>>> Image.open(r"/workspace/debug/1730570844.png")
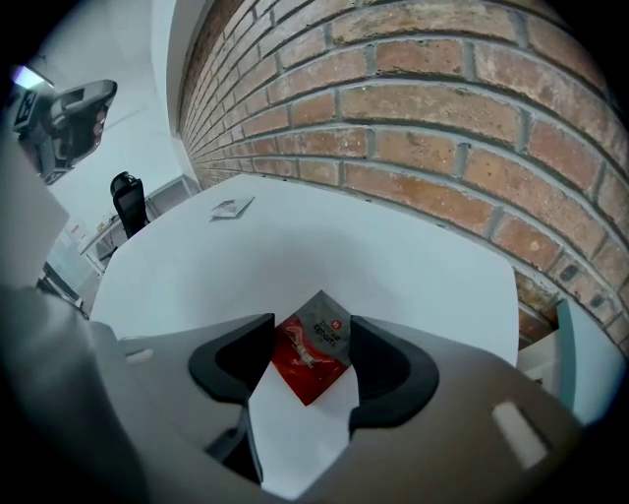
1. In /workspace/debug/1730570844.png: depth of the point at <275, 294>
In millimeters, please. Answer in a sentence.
The depth is 133 mm.
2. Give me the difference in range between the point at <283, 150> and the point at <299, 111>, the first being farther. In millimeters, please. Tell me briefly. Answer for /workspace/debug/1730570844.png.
About 88 mm further away.
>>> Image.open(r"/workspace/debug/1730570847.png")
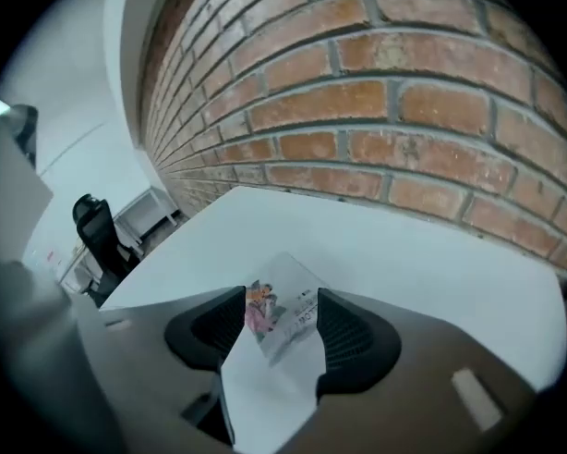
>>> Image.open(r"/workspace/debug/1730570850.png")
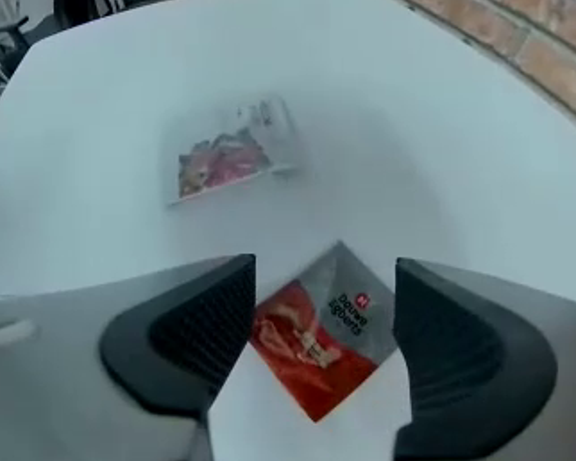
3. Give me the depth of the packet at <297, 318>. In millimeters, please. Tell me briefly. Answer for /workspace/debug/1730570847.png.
About 109 mm.
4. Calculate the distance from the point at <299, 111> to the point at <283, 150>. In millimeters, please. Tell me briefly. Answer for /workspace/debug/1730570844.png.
Roughly 101 mm.
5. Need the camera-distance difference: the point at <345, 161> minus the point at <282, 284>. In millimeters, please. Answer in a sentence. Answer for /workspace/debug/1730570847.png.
The point at <345, 161> is farther by 36 mm.
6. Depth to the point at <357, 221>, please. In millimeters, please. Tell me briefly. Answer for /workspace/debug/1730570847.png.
180 mm from the camera.
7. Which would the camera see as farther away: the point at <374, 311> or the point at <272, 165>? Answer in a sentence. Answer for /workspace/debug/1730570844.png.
The farther one is the point at <272, 165>.
